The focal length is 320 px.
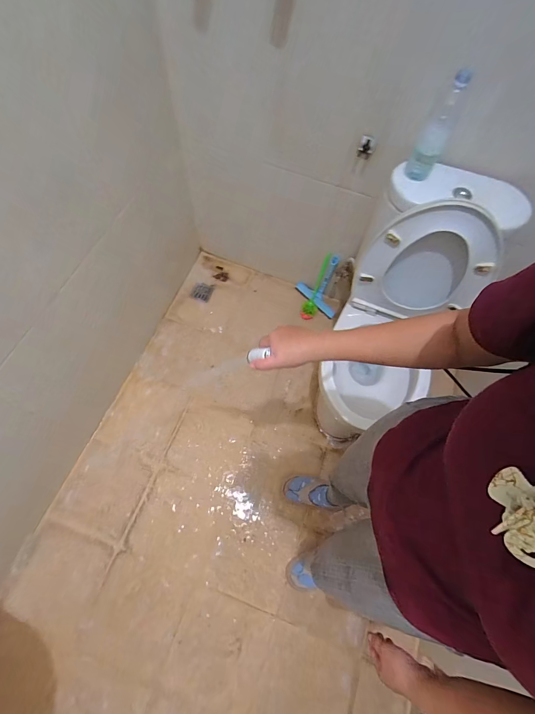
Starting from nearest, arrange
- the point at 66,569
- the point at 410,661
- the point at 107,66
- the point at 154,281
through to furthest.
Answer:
1. the point at 410,661
2. the point at 107,66
3. the point at 66,569
4. the point at 154,281

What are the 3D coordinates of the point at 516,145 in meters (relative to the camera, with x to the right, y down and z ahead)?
(0.657, -0.556, 0.841)

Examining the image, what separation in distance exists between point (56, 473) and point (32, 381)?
34.8 centimetres

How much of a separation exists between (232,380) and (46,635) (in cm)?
101.9

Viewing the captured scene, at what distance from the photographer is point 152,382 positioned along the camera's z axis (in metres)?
1.336

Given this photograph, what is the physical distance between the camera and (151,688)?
3.139 feet

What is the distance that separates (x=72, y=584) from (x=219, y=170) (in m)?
1.516

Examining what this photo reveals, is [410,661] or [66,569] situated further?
[66,569]

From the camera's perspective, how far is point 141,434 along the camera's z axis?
126.9 centimetres

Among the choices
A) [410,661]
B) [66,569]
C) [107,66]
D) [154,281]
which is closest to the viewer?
[410,661]

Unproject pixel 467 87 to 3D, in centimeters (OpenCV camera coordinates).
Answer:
(41.7, -56.2, 66.7)

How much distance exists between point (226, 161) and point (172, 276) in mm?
549

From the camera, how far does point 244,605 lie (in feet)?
3.477

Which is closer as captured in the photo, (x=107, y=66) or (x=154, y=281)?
(x=107, y=66)

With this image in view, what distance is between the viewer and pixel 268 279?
1578 mm

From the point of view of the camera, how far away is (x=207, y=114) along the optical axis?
101.4cm

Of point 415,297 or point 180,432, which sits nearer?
point 415,297

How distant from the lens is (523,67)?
0.679m

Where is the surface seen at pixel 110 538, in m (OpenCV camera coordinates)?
(-0.551, 0.636, 1.121)

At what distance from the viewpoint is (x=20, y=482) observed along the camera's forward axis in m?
1.067

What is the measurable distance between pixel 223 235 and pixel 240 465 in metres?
0.997

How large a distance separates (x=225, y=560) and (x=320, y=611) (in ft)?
1.160

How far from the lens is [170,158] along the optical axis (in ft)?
3.760
